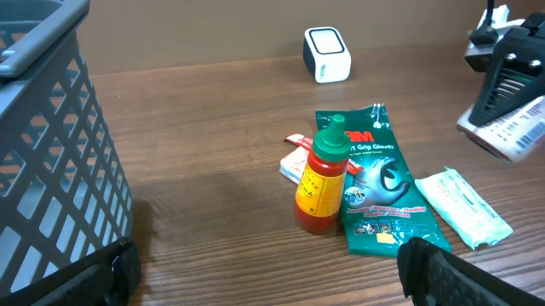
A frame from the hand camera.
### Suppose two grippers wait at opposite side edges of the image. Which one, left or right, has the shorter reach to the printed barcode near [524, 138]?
Right

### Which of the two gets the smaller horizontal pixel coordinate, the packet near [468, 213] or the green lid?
The green lid

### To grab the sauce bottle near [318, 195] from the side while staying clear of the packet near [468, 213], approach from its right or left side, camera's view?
Left

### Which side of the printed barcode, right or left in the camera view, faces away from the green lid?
Right

